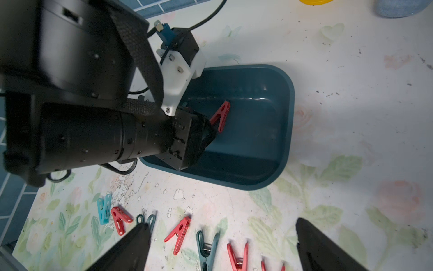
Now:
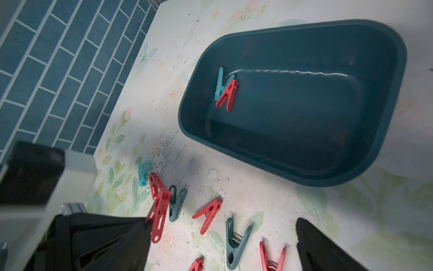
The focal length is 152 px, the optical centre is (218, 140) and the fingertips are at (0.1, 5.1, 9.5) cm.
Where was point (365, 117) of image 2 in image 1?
[284, 128]
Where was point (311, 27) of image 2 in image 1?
[236, 68]
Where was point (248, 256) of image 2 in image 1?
[219, 260]
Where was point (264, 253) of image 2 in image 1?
[232, 253]
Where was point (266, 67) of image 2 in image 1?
[210, 94]
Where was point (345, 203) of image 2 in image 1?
[283, 194]
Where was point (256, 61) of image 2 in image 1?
[202, 90]
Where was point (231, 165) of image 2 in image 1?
[195, 182]
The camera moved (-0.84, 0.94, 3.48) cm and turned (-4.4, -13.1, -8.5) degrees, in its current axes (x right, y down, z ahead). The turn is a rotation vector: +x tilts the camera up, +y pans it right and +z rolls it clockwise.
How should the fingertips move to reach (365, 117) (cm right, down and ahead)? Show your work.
In image 1: (284, 128)
Lens distortion: small
Corrected for the turn = (284, 128) rotated by (4.4, 13.1, 8.5) degrees = (334, 128)
Disparity in x = 334 - 365 = -31 px
Pixels from centre = 334 - 218 = 116 px
Depth = (focal length × move right - pixels from centre × move ahead) / disparity = (152 × (-0.84) - 116 × 3.48) / (-31) = (-127.68 - 403.68) / (-31) = -531.36 / (-31) = 17.1 cm
Right of the camera ≈ 16.6 cm
Down from the camera ≈ -2.4 cm
From the fingertips = (right, down, depth) - fingertips = (16.6, -2.4, 17.1) - (0.1, 5.1, 9.5) = (16.5, -7.5, 7.6) cm
Would the fingertips close on that exact spot? no
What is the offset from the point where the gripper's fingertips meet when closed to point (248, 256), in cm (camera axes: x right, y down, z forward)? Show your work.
In image 1: (219, 260)
Lens distortion: small, but non-square pixels can throw off triangulation
Depth by eye ≈ 20.4 cm
Right of the camera ≈ 4.0 cm
Down from the camera ≈ 14.5 cm
From the fingertips = (right, down, depth) - fingertips = (4.0, 14.5, 20.4) - (0.1, 5.1, 9.5) = (3.9, 9.4, 10.9) cm
Would the fingertips close on that exact spot? no
